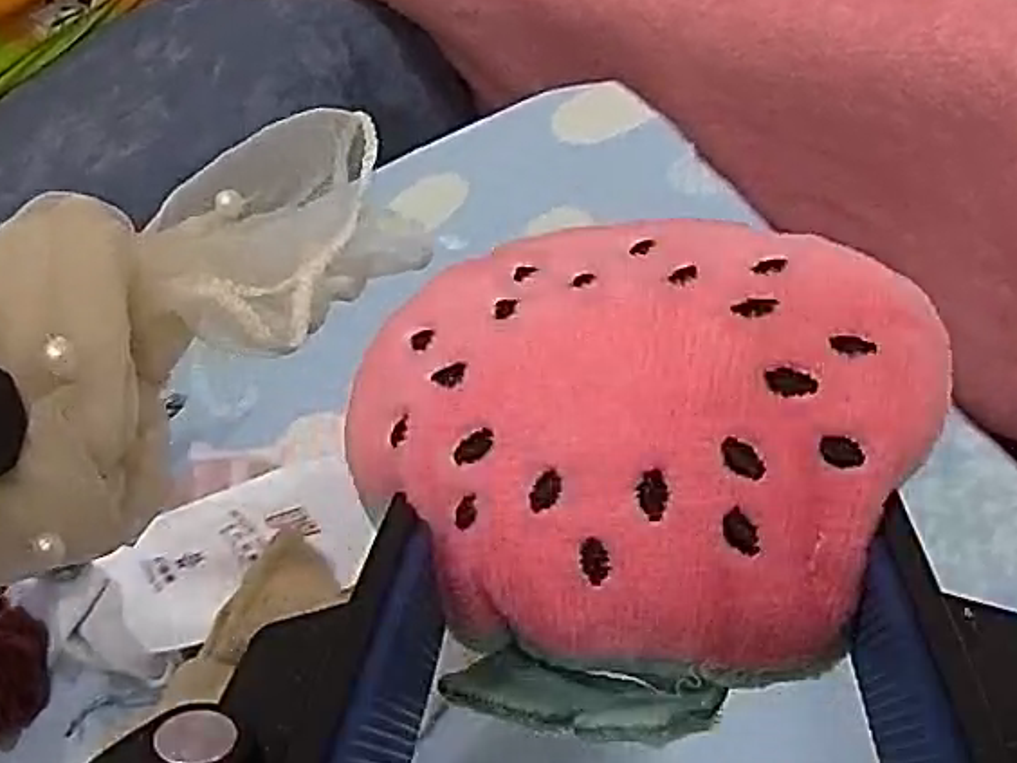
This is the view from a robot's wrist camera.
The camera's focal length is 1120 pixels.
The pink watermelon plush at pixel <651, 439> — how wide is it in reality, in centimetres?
Probably around 5.9 cm.
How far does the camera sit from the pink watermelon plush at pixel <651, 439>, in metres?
Roughly 0.108 m.
